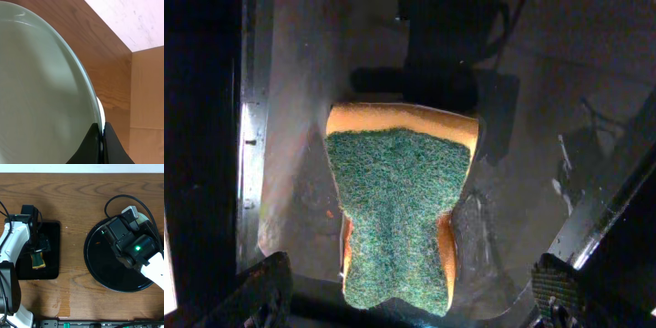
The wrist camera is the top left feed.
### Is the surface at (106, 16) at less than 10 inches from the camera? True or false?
false

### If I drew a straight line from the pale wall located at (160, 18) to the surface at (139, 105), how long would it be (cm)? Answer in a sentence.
The pale wall located at (160, 18) and the surface at (139, 105) sit about 39.1 centimetres from each other.

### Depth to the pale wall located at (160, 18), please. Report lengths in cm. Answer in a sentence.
From the viewpoint of this photo, the pale wall located at (160, 18) is 55.1 centimetres away.

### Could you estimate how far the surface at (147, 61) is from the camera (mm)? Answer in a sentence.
In this image, the depth of the surface at (147, 61) is roughly 710 millimetres.

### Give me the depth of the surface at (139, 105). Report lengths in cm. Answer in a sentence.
The distance between the lens and the surface at (139, 105) is 68.0 centimetres.

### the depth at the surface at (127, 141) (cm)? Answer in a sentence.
In camera coordinates, the surface at (127, 141) has a depth of 66.0 centimetres.

